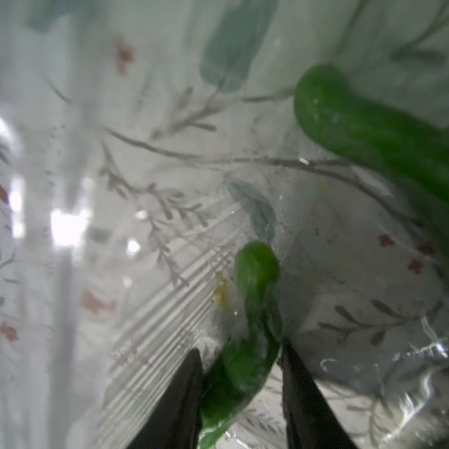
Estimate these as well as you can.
distance gripper fingertips→the pepper @ (235, 379)? about 8mm
